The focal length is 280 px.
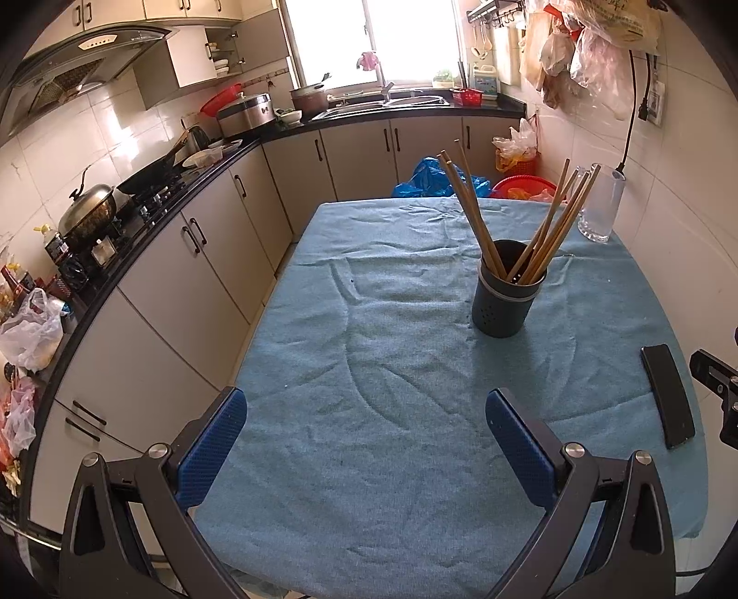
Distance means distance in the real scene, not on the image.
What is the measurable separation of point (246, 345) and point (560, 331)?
4.347 ft

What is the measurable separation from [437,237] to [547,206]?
0.311m

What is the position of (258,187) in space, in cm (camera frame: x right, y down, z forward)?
(-59.2, -65.5, 136.9)

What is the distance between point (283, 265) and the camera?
5.607ft

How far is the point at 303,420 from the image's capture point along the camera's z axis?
304 mm

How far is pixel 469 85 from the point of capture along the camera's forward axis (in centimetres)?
127.6

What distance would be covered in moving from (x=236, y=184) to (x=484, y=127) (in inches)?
49.65

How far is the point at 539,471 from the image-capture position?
64 millimetres

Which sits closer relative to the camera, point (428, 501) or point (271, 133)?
point (428, 501)

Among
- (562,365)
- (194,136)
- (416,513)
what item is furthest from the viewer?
(194,136)

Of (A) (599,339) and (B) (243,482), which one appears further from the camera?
(A) (599,339)

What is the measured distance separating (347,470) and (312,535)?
0.274 ft

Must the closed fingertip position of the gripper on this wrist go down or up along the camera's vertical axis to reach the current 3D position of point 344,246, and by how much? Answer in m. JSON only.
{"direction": "up", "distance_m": 0.148}

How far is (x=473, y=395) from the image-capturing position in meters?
0.296

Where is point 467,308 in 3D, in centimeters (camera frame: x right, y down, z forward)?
(14.1, 0.1, 37.9)

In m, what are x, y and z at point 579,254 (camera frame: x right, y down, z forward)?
(0.395, -0.098, 0.414)

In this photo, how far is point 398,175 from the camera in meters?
1.426

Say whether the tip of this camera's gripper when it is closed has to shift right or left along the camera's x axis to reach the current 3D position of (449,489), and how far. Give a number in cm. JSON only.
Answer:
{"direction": "right", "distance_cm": 8.2}

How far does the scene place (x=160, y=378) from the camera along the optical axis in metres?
0.754

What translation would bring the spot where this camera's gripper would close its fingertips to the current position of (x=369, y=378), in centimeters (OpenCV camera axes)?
(0.3, 5.0, 20.1)

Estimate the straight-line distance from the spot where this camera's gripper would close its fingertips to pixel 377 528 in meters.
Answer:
0.197

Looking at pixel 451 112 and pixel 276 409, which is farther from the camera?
pixel 451 112

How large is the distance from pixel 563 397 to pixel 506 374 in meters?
0.082

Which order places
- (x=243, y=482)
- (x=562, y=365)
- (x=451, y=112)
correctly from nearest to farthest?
(x=243, y=482) → (x=562, y=365) → (x=451, y=112)

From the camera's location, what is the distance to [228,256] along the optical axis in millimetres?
1159

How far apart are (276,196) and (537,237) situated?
160.6 cm

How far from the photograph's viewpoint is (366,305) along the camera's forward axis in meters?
0.411
